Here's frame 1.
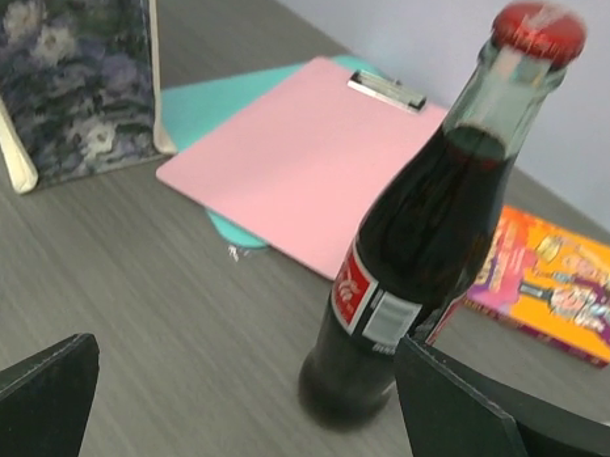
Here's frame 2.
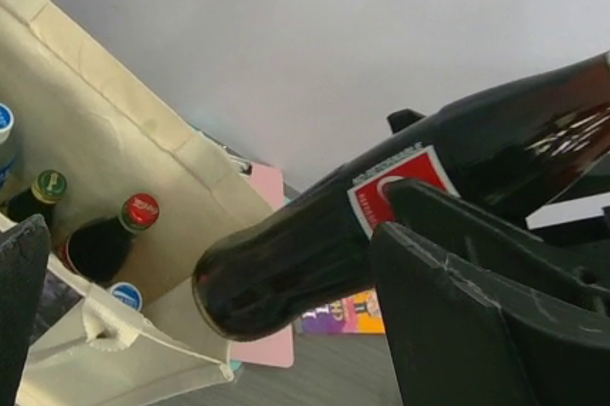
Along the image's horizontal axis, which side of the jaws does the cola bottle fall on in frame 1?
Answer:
Right
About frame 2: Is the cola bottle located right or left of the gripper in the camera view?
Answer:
Right
